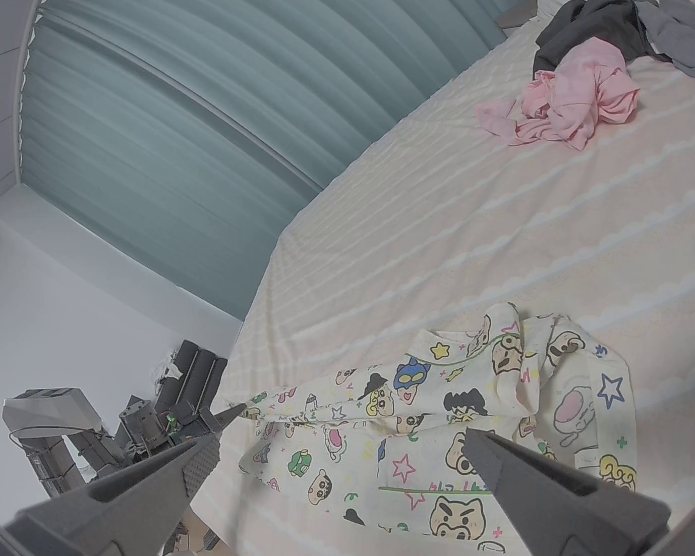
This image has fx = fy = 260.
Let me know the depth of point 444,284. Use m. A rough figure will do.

about 0.36 m

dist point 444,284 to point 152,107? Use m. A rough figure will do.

about 1.84 m

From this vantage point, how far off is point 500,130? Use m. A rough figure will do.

about 0.44 m

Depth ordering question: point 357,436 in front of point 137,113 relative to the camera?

yes

